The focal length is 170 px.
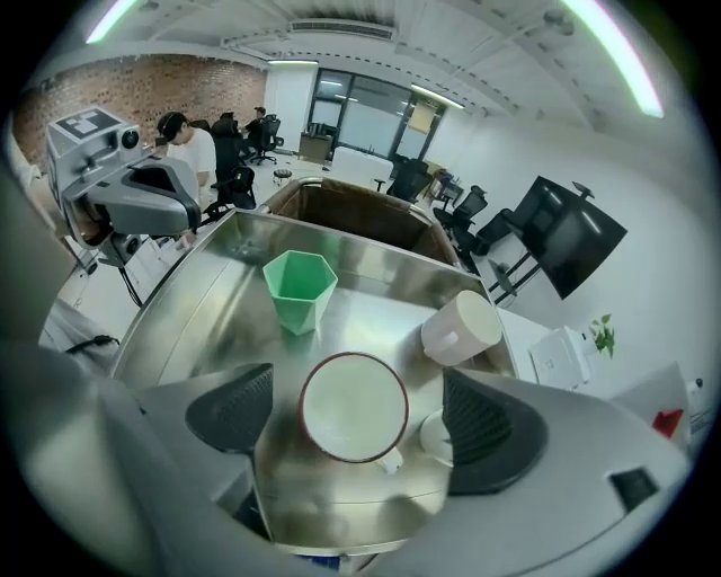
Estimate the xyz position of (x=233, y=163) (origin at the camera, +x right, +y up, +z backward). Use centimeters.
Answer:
(-121.9, 122.8, -125.7)

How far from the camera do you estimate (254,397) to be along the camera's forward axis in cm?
6.2

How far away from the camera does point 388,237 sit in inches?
21.52

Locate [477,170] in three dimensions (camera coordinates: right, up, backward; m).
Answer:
(2.512, 2.406, -2.670)

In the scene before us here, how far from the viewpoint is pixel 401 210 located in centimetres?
48.5

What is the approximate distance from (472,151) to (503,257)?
277.8 centimetres

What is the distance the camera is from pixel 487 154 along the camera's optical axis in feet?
7.818

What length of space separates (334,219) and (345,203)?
62mm

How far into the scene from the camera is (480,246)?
207.5 cm

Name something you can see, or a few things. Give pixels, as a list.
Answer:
- green hexagonal cup (301, 287)
- white mug (462, 328)

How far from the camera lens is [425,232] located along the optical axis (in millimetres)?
502

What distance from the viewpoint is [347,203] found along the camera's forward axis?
1.601 ft

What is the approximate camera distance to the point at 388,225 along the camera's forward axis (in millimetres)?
523

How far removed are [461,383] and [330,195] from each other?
1.744 ft
